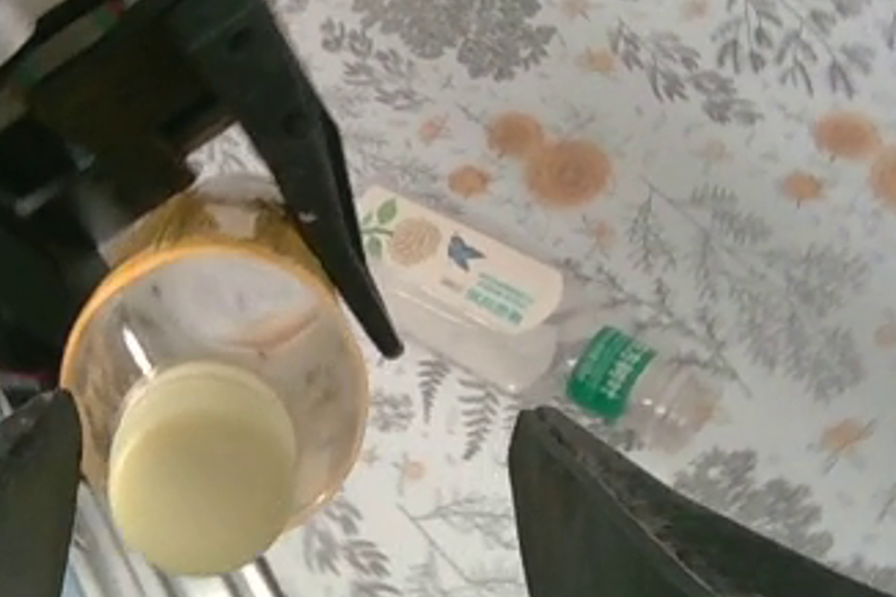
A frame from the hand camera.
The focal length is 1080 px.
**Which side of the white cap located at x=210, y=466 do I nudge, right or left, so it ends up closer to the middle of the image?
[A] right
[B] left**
[B] left

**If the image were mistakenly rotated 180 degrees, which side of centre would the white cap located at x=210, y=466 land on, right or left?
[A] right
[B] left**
[A] right

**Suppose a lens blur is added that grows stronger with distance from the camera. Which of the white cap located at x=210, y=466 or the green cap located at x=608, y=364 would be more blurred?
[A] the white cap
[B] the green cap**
[B] the green cap

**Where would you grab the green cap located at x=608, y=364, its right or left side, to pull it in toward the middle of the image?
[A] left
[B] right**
[A] left

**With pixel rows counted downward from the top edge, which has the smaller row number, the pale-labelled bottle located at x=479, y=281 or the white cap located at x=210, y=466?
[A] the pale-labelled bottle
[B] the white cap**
[A] the pale-labelled bottle

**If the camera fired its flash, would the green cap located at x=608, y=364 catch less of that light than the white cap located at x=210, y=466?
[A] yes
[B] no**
[A] yes

